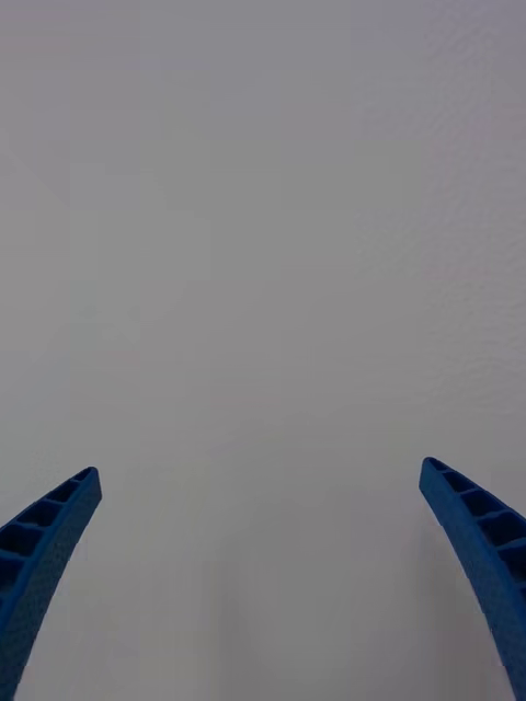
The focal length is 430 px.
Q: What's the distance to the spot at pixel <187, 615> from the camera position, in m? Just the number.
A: 0.259
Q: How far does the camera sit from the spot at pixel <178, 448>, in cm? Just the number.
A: 23.5
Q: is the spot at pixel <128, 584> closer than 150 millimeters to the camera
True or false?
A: False
